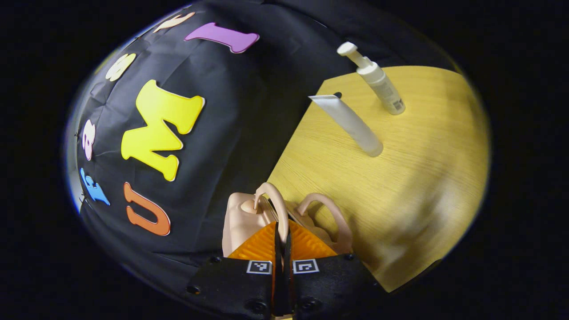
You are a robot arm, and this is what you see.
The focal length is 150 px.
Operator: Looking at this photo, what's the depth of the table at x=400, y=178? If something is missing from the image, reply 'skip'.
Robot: I'd estimate 17.0 cm.
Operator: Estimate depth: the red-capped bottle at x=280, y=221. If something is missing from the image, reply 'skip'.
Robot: skip
